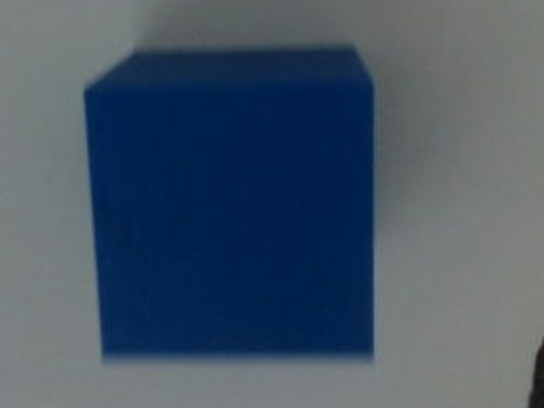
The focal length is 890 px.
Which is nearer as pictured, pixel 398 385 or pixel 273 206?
pixel 273 206

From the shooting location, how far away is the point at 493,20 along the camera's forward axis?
194 mm

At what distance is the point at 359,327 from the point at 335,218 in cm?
2.0

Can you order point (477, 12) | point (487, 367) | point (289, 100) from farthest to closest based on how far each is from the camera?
point (487, 367) > point (477, 12) > point (289, 100)

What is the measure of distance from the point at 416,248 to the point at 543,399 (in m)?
0.092

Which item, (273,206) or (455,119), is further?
(455,119)

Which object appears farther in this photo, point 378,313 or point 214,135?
point 378,313

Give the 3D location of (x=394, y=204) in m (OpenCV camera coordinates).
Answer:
(0.027, 0.000, 0.205)

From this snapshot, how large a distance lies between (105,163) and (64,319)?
0.074 metres

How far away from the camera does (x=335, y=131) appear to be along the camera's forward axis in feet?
0.492

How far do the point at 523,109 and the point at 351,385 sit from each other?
0.075m

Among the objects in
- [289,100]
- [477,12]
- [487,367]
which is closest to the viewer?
[289,100]

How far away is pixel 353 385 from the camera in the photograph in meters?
0.216

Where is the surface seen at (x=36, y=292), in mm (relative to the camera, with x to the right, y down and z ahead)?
(-56, 21, 210)

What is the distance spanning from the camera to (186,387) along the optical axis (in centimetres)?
21.7

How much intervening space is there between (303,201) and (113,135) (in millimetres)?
34

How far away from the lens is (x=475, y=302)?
0.210 meters

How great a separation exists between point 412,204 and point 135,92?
8.1 cm

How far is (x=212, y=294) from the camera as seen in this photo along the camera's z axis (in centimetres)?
15.6

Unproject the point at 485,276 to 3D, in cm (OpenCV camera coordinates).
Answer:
(4.8, 1.6, 20.9)

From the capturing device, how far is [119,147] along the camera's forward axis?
0.492 ft

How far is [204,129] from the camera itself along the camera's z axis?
0.149 meters

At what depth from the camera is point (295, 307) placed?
0.514ft
